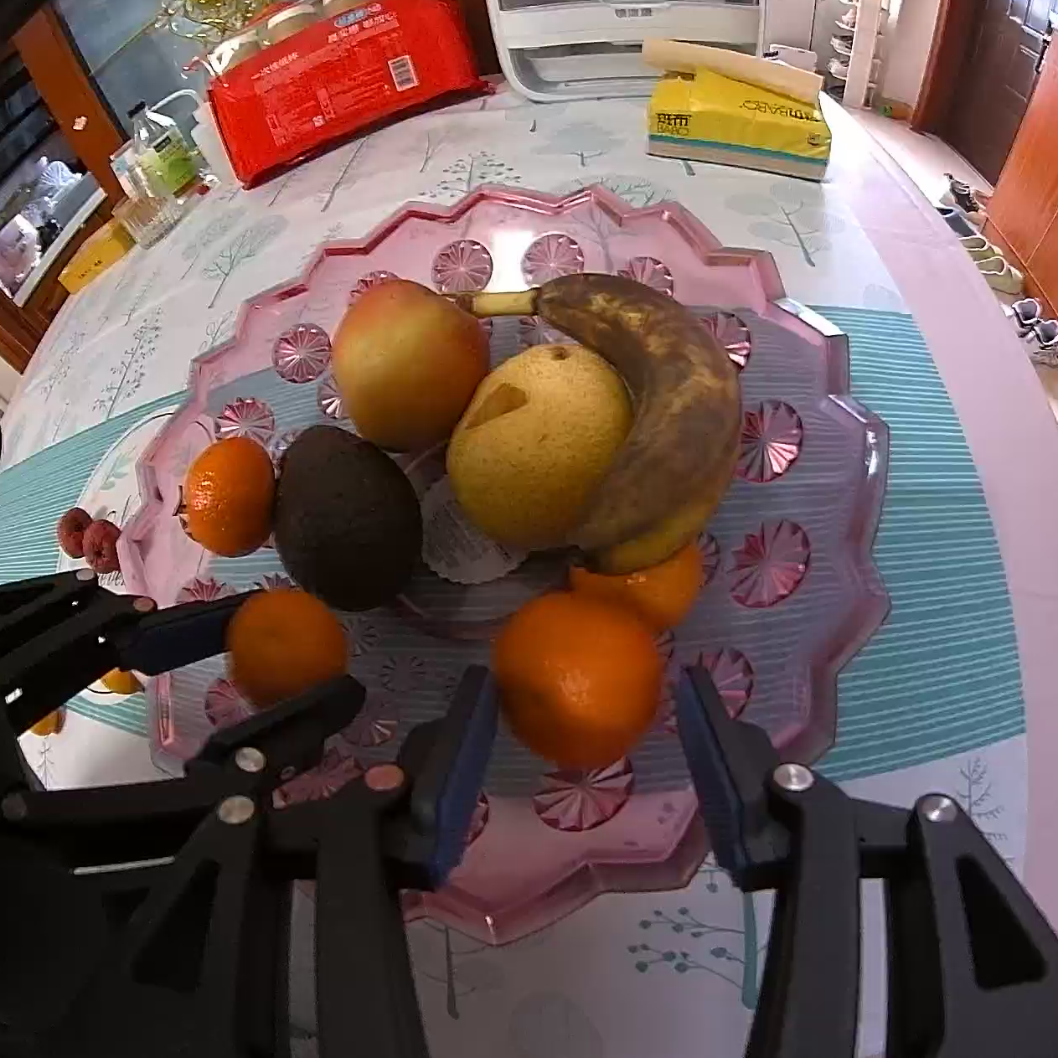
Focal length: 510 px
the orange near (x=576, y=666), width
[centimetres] 4.3 cm
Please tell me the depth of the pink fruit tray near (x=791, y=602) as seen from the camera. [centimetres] 13.1 cm
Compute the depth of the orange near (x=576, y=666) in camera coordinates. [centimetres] 11.7 cm
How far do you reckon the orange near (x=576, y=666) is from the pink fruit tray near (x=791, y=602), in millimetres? 61 mm
